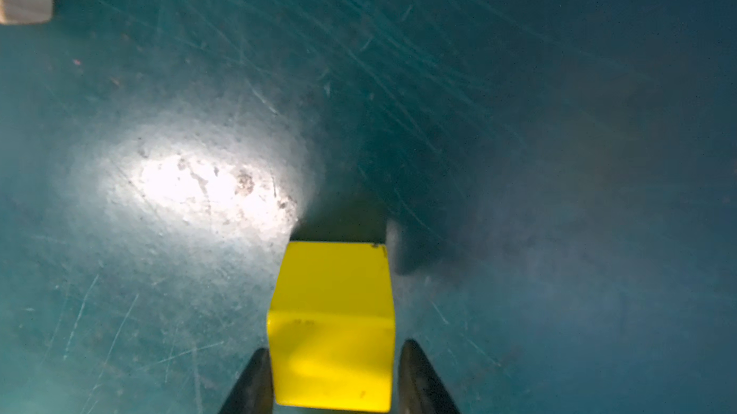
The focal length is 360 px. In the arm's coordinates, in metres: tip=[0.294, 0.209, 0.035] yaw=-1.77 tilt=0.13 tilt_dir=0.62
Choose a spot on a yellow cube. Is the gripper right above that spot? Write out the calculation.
Yellow cube: pixel (332, 326)
Going straight down, the gripper lands at: (323, 364)
Offset right in the image ≈ 0.003 m
Offset up in the image ≈ 0.017 m
Image right, in the arm's axes = (cos(yaw), sin(yaw)) = (cos(-1.77), sin(-1.77)) = (-0.198, -0.980)
Image up, in the arm's axes = (-sin(yaw), cos(yaw)) = (0.980, -0.198)
Move = offset right × image right + offset up × image up = 0.003 × (-0.198, -0.980) + 0.017 × (0.980, -0.198) = (0.016, -0.006) m
Goal = tip + move = (0.294, 0.209) + (0.016, -0.006) = (0.310, 0.203) m
Length of the move = √(0.016² + (-0.006)²) = 0.017 m
Lined up (within 0.02 m)? 0.017 < 0.02, so yes
